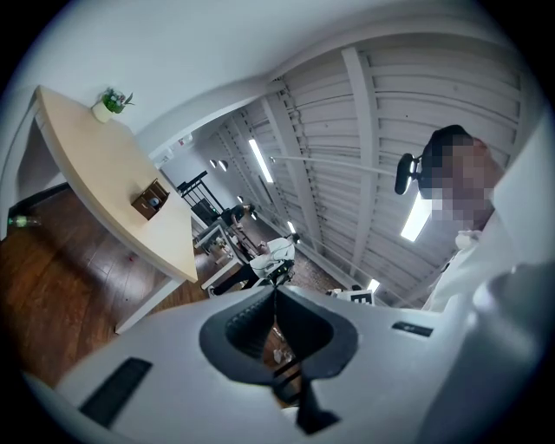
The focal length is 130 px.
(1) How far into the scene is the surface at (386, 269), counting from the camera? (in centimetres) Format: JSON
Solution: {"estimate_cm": 249.2}
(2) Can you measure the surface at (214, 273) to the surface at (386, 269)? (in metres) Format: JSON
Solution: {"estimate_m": 3.788}
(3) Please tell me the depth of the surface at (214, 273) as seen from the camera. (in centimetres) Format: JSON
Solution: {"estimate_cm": 222.8}
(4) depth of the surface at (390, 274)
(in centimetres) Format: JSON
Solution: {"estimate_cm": 244.6}
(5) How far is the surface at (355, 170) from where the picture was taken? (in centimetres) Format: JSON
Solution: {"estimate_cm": 182.3}
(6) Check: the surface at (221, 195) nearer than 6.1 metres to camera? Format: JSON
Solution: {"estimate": true}
